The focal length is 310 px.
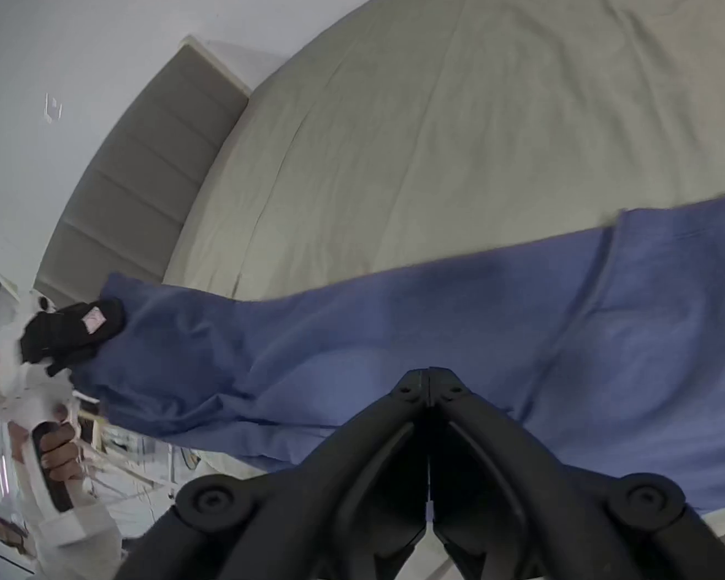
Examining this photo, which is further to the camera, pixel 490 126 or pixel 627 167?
pixel 490 126

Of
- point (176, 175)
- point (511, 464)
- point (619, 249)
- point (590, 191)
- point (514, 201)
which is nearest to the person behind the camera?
point (511, 464)

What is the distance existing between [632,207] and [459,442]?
20.0 centimetres

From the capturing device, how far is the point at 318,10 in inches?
30.45

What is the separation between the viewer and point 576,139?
20.3cm

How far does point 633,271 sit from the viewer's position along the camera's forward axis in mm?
144

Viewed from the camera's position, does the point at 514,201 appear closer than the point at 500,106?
Yes

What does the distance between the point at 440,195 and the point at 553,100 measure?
16.2 cm

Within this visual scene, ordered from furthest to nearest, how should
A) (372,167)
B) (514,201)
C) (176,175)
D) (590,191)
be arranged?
1. (176,175)
2. (372,167)
3. (514,201)
4. (590,191)

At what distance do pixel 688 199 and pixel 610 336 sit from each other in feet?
0.380

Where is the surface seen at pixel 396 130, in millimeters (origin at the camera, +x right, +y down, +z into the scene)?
(41, -214, 384)

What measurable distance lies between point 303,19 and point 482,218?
1.093 metres

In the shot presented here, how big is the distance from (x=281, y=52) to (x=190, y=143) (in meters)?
0.509

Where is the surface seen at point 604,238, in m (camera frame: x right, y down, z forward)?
(0.160, -0.030, 0.163)

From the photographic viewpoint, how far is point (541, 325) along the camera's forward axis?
0.586 feet

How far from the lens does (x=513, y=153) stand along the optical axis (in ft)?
0.805

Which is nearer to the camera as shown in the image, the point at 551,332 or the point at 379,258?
the point at 551,332

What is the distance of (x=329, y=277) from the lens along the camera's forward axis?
0.350m

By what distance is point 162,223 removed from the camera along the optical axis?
0.762 meters

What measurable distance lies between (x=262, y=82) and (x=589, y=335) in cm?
139.5

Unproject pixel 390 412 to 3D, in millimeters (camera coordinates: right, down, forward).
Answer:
(7, 34, 83)

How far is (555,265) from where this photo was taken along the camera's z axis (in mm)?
183

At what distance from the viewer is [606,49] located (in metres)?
0.206
